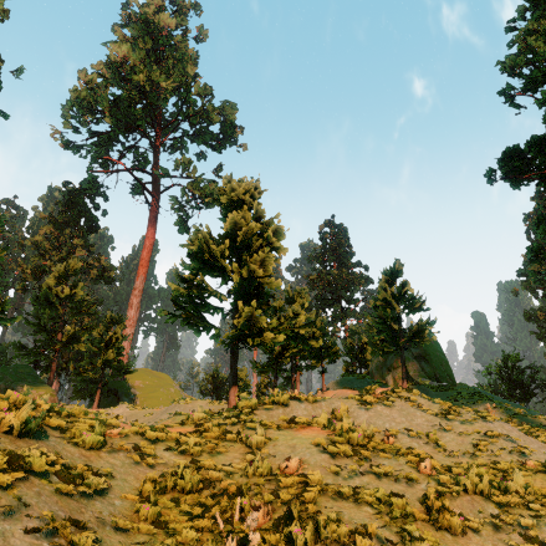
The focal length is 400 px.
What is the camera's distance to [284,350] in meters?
25.9

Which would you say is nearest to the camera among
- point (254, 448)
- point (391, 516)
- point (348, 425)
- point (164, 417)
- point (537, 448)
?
point (391, 516)

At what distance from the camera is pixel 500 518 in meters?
7.15

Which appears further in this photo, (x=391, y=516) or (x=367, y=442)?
(x=367, y=442)

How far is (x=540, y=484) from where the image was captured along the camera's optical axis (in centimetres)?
928

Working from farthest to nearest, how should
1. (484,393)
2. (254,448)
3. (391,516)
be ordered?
1. (484,393)
2. (254,448)
3. (391,516)

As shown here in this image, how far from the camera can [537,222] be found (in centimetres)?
1984

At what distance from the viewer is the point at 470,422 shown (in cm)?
1306

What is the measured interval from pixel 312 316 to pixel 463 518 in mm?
27913

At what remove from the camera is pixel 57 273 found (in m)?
41.4

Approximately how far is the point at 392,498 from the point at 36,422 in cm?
620

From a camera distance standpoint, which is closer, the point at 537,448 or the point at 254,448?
the point at 254,448

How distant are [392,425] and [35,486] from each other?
31.7 feet

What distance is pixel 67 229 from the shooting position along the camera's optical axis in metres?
50.6

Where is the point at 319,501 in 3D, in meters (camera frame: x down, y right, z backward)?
(3.89, 0.80, -6.79)

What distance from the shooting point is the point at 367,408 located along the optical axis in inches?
508

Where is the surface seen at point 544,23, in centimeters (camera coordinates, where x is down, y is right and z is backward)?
(-1194, 1298, -1813)

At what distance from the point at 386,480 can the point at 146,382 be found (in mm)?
39740

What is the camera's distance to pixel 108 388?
41.9 m

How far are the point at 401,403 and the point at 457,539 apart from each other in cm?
751

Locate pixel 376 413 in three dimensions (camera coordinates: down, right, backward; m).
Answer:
(4.51, 3.34, -12.68)

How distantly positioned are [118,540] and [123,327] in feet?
110

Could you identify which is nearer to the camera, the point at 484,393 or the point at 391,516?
the point at 391,516
